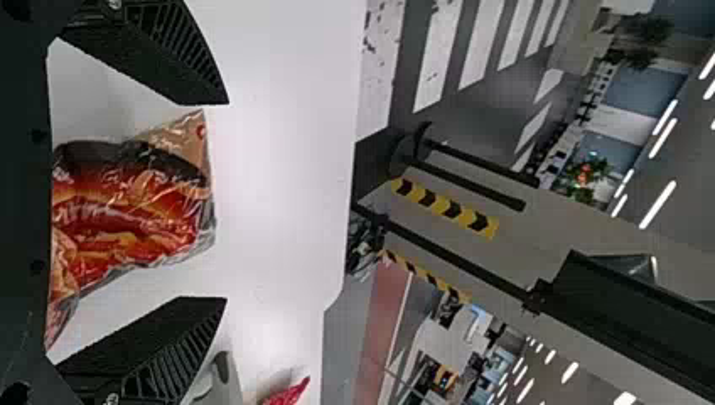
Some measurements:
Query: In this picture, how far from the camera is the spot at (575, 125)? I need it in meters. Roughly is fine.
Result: Around 11.8 m.
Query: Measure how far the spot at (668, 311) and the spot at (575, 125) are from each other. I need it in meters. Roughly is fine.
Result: approx 12.4 m
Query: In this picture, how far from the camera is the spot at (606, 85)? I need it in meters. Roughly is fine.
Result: The camera is 11.6 m from the spot at (606, 85).
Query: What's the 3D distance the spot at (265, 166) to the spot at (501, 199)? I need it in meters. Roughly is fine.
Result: Straight line: 2.0 m.
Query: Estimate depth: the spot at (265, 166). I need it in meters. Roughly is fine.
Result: Maybe 0.5 m.
